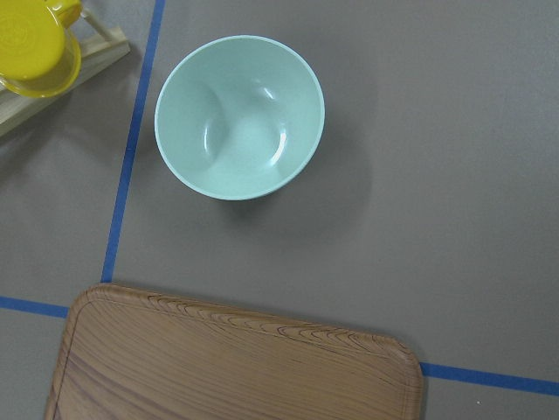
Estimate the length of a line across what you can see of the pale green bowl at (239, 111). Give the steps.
Actual size ≈ 13.4 cm
Opposite edges: (155, 117), (323, 117)
Apparent size = 323 - 155 = 168 px
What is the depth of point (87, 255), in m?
0.37
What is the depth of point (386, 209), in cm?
34.7
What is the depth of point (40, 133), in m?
0.40
